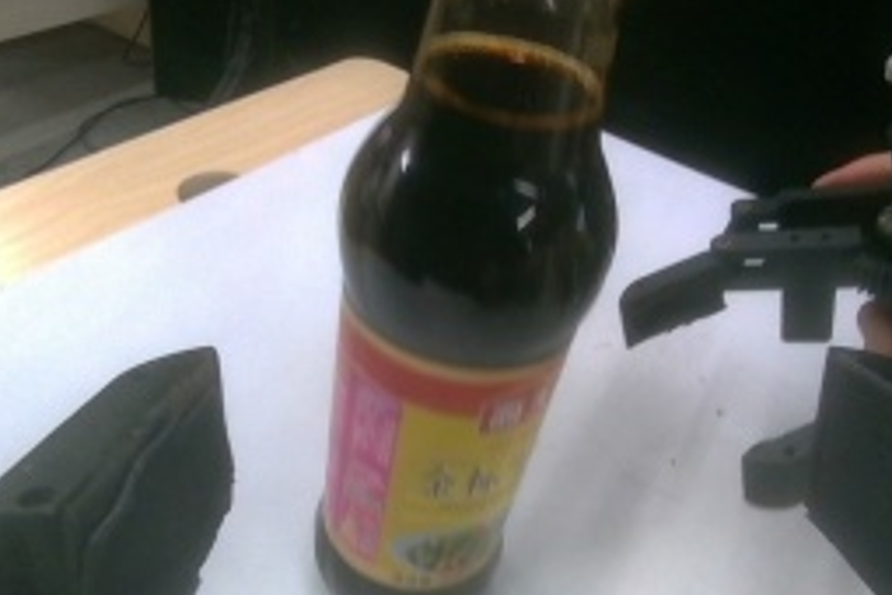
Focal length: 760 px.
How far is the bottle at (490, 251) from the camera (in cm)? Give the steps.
Physical span ≈ 5.9 cm
Opposite edges: (340, 228), (606, 269)
Apparent span = √((606 − 340)² + (269 − 228)²) = 269 px
Depth = focal length × physical span ÷ apparent span = 760 × 5.9 ÷ 269 = 16.7 cm
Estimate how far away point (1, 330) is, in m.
0.335
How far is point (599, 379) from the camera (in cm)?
37.6
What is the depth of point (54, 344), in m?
0.334
